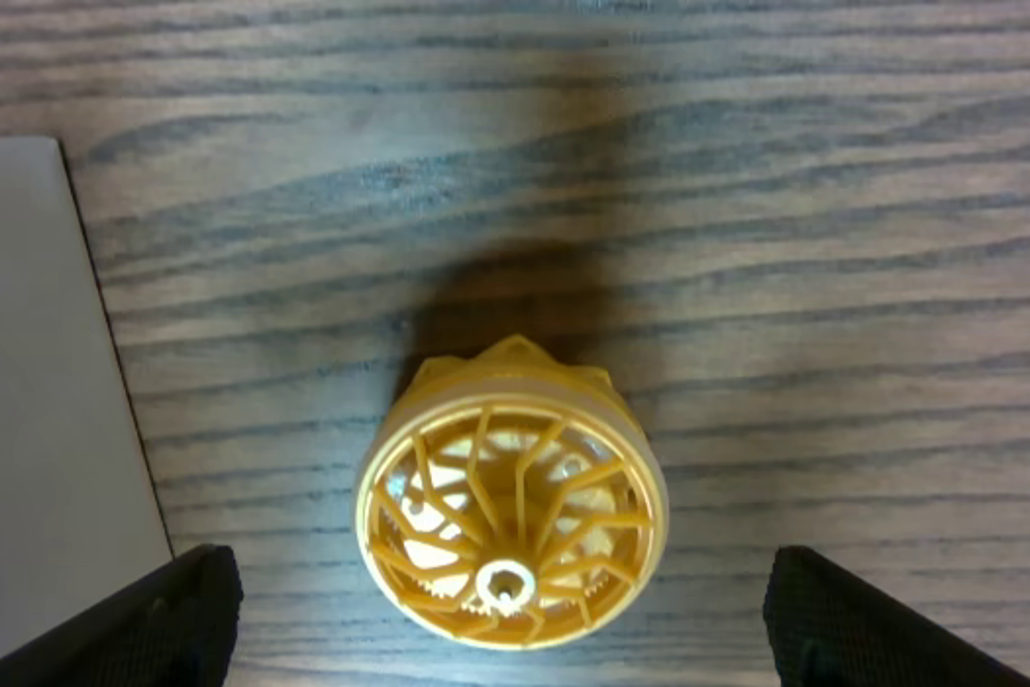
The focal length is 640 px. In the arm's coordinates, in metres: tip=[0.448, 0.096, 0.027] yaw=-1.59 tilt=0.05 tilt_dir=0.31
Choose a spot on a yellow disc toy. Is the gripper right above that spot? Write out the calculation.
Yellow disc toy: at (513, 497)
Going straight down, the gripper lands at: (491, 584)
Offset right in the picture ~ 0.003 m
Offset up in the picture ~ 0.009 m
Picture right, in the arm's axes = (cos(yaw), sin(yaw)) = (cos(-1.59), sin(-1.59)) = (-0.019, -1.000)
Picture up, in the arm's axes = (-sin(yaw), cos(yaw)) = (1.000, -0.019)
Move = offset right * picture right + offset up * picture up = 0.003 * (-0.019, -1.000) + 0.009 * (1.000, -0.019) = (0.009, -0.003) m
Goal = tip + move = (0.448, 0.096) + (0.009, -0.003) = (0.457, 0.093) m
Distance to move = sqrt(0.009**2 + (-0.003)**2) = 0.009 m
Lined up (within 0.02 m)? 0.009 < 0.02, so yes
